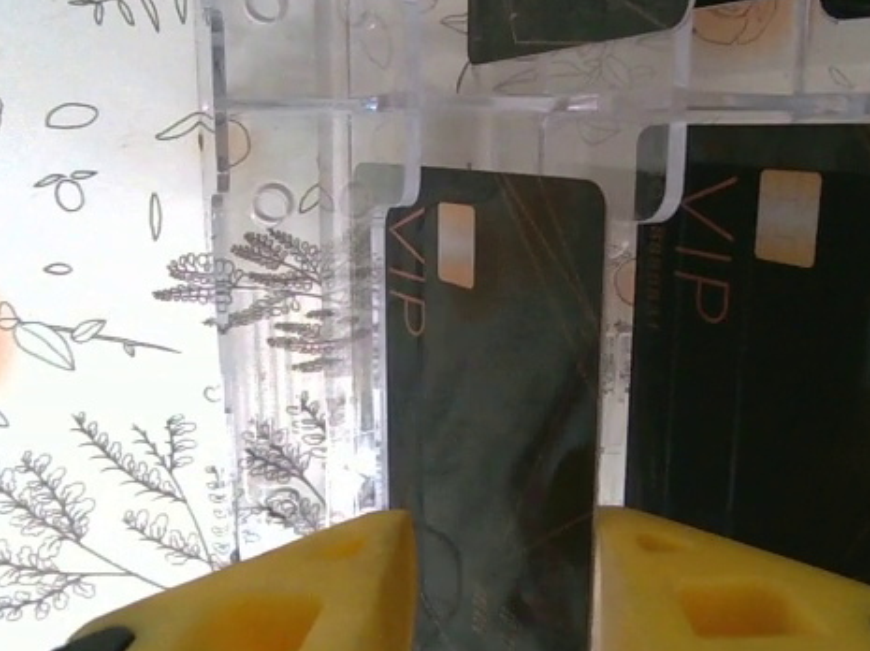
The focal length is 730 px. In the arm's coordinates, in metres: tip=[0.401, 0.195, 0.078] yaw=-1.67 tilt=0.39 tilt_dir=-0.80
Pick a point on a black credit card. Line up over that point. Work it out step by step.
Black credit card: at (509, 623)
Spot straight below the gripper: (498, 537)
Error right in the image ≈ 0.001 m
Error up in the image ≈ -0.013 m
Image right, in the arm's axes = (cos(yaw), sin(yaw)) = (cos(-1.67), sin(-1.67)) = (-0.099, -0.995)
Image up, in the arm's axes = (-sin(yaw), cos(yaw)) = (0.995, -0.099)
Move = error right × image right + error up × image up = 0.001 × (-0.099, -0.995) + (-0.013) × (0.995, -0.099) = (-0.013, 0.000) m
New position = tip + move = (0.401, 0.195) + (-0.013, 0.000) = (0.388, 0.195) m
Length of the move = √((-0.013)² + 0.000²) = 0.013 m
Already lined up (within 0.02 m)? 0.013 < 0.02, so yes
